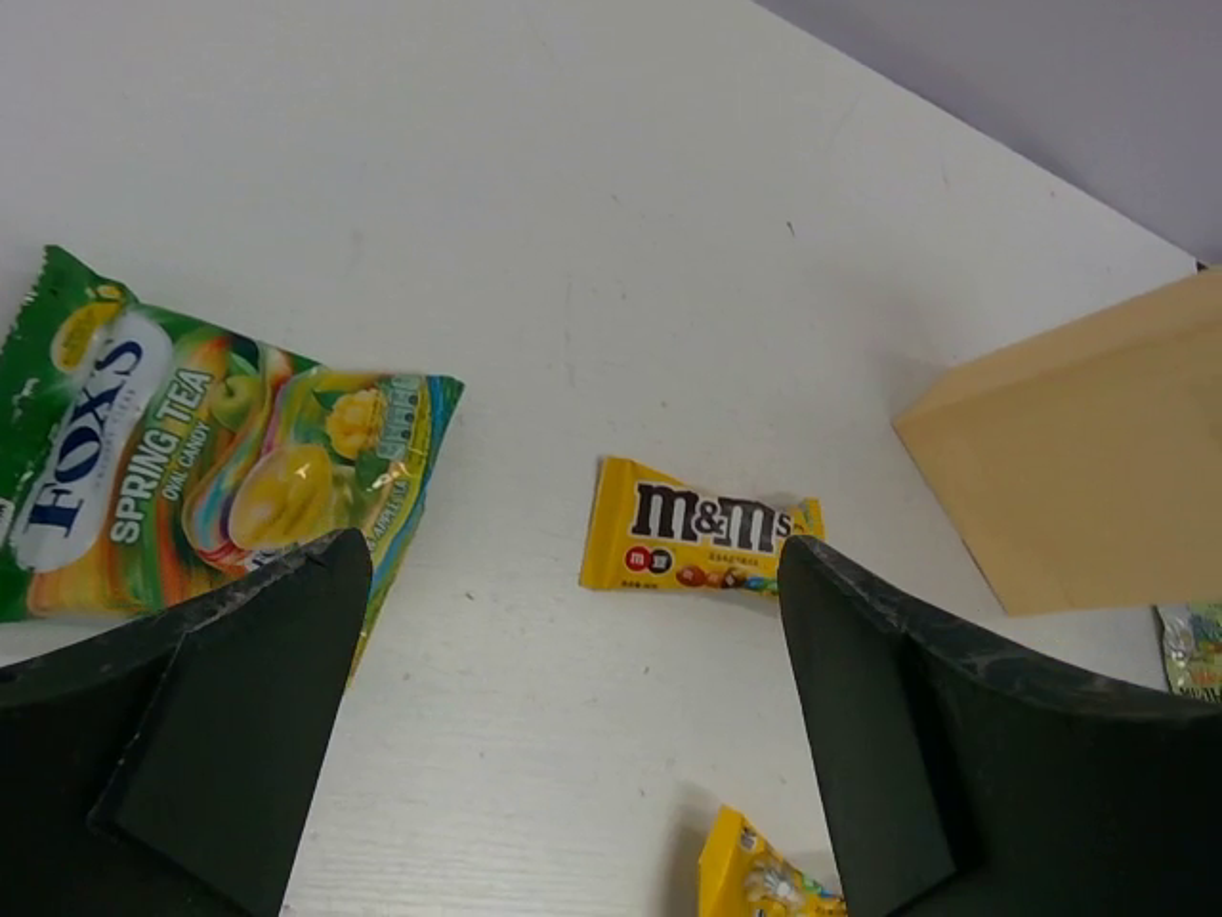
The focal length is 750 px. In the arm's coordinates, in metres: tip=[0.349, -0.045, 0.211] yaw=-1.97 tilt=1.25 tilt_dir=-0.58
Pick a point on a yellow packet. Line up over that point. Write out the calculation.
Yellow packet: at (749, 879)
Going straight down, the gripper lands at: (377, 635)
Gap right in the image ≈ 0.163 m
Gap up in the image ≈ -0.102 m
Image right, in the arm's axes = (cos(yaw), sin(yaw)) = (cos(-1.97), sin(-1.97)) = (-0.389, -0.921)
Image up, in the arm's axes = (-sin(yaw), cos(yaw)) = (0.921, -0.389)
Move = gap right × image right + gap up × image up = 0.163 × (-0.389, -0.921) + (-0.102) × (0.921, -0.389) = (-0.157, -0.110) m
Target = tip + move = (0.349, -0.045) + (-0.157, -0.110) = (0.192, -0.155) m
Distance to move = √((-0.157)² + (-0.110)²) = 0.192 m
Already lined up (within 0.02 m)? 0.192 ≥ 0.02, so no
